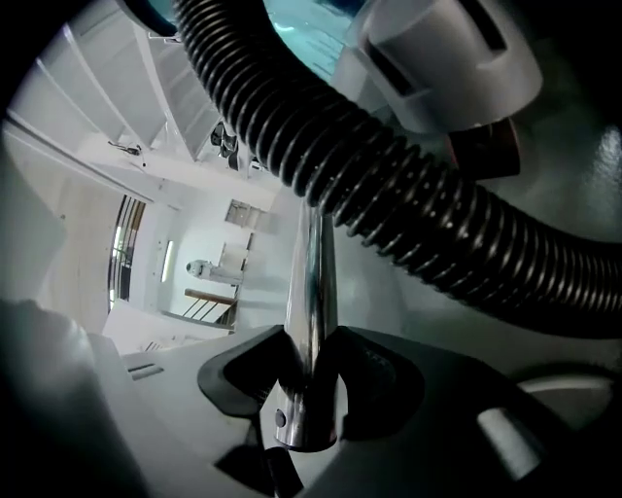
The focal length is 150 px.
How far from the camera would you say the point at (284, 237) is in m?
0.53 meters
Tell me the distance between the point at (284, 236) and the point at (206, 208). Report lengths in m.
5.11 meters
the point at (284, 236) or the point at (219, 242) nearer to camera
The point at (284, 236)
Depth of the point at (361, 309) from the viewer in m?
0.15 meters
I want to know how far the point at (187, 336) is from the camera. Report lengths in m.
1.63 meters
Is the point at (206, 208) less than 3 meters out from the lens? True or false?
False
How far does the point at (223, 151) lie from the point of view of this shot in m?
1.27 meters
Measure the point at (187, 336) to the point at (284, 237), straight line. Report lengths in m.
2.43 meters
